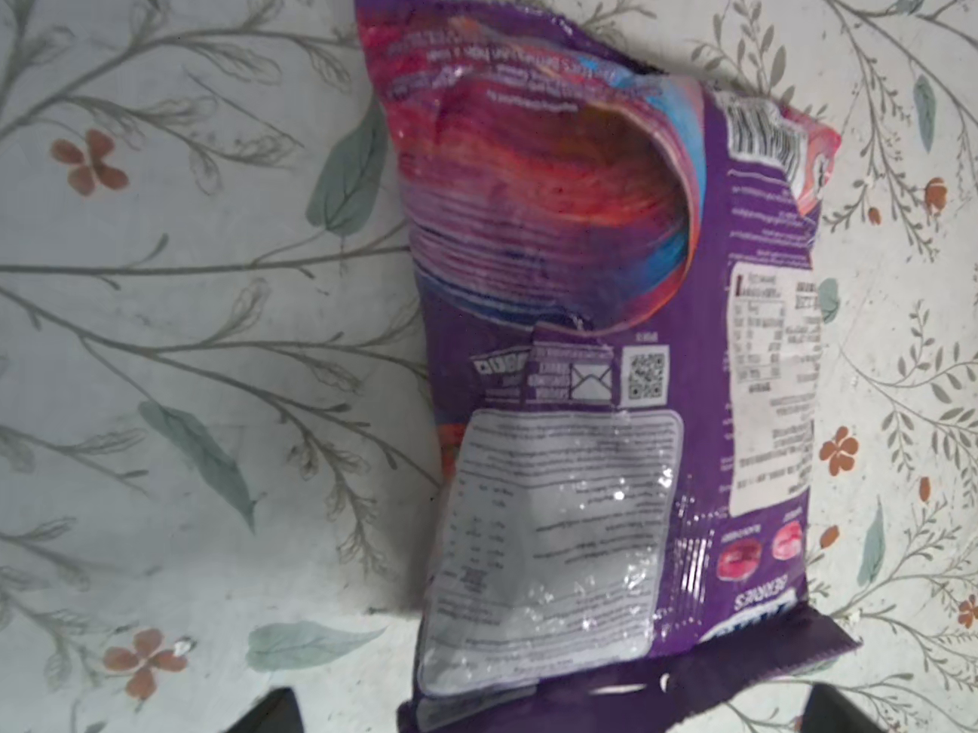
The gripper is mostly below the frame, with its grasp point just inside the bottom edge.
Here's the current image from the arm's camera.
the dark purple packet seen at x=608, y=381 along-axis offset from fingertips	3.6 cm
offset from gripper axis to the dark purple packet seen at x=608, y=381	1.3 cm to the right, 4.9 cm up
